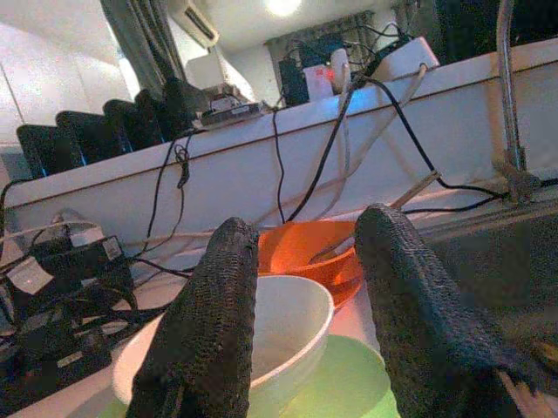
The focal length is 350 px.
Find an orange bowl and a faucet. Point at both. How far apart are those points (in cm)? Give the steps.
Orange bowl: at (288, 247), depth ~ 52.4 cm
Faucet: at (524, 183), depth ~ 51.4 cm
Difference across the image ~ 36.2 cm
Depth difference = 52.4 - 51.4 = 1.0 cm
Straight-line distance = sqrt(difference across the image**2 + depth difference**2) = sqrt(36.2**2 + 1.0**2) = 36.2 cm
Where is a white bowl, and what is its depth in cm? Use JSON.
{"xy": [295, 306], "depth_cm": 29.9}
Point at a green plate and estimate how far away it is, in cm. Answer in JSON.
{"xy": [347, 387], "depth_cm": 26.2}
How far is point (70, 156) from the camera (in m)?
0.658
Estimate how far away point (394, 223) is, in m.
0.085
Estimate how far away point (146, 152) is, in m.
0.600
